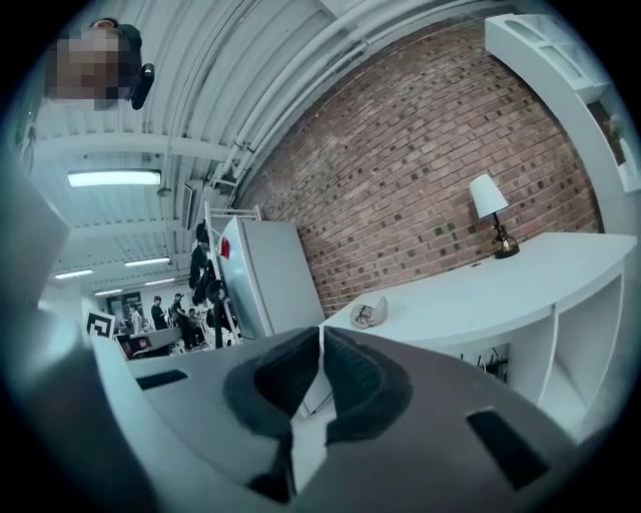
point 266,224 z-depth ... 1090mm
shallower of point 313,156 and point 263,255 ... Point 263,255
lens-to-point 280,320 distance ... 909mm
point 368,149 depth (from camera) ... 903mm
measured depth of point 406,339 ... 333mm
